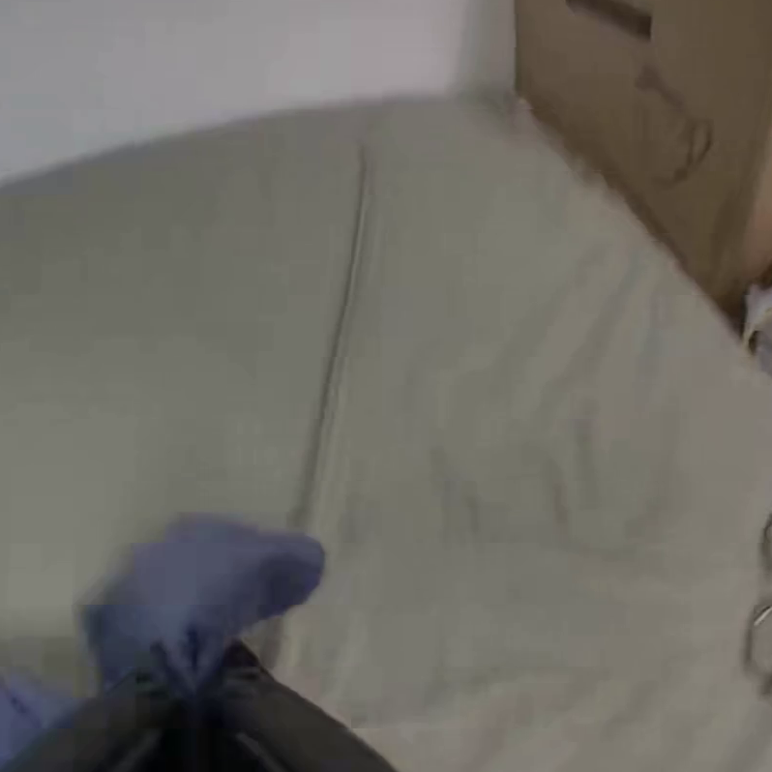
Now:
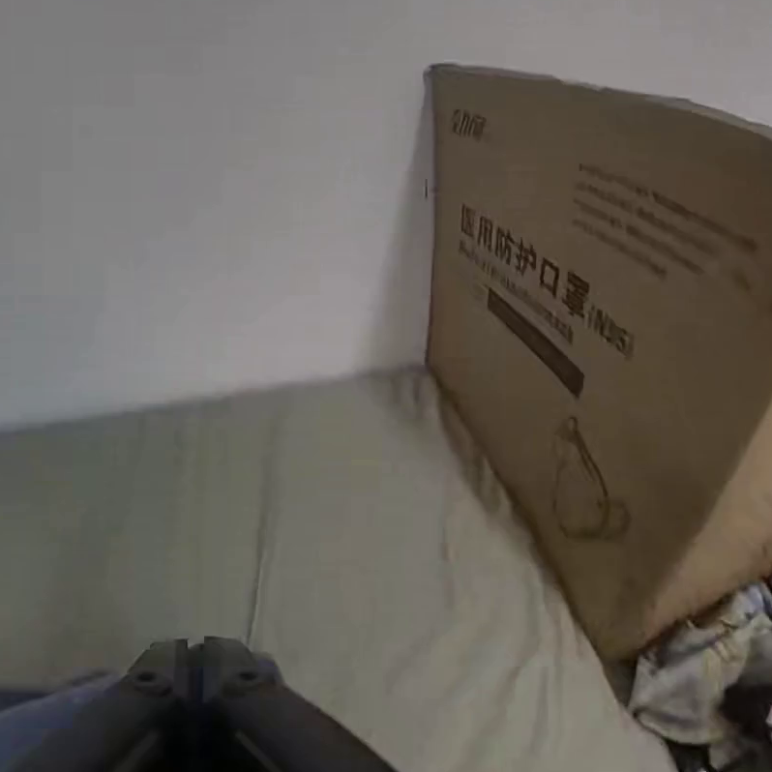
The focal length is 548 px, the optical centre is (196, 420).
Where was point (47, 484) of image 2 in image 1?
[148, 174]
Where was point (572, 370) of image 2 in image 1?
[640, 17]
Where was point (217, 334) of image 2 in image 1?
[308, 42]
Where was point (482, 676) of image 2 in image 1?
[590, 283]
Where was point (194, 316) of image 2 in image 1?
[286, 25]
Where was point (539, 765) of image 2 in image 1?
[660, 363]
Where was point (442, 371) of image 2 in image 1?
[531, 79]
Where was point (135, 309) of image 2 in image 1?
[228, 19]
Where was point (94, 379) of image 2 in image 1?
[191, 92]
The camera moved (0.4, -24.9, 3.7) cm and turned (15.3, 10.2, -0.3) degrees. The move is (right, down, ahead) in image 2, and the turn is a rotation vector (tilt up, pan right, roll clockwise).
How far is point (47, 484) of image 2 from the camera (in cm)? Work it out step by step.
In image 1: (148, 174)
Lens distortion: too large to triangulate
Depth ≈ 77.9 cm
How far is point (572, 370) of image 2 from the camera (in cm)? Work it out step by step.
In image 1: (640, 17)
Lens distortion: too large to triangulate
Depth ≈ 47.4 cm
